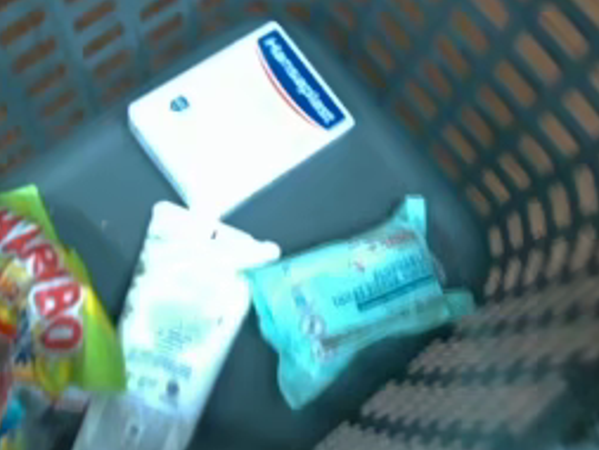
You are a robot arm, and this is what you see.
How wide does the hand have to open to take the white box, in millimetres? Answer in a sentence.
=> The real-world width of the white box is close to 110 mm.
